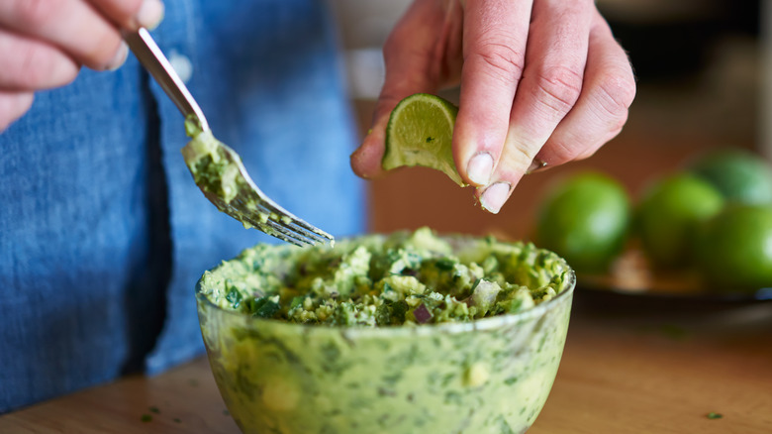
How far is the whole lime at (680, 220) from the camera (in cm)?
55.5
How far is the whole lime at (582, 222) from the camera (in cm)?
55.5
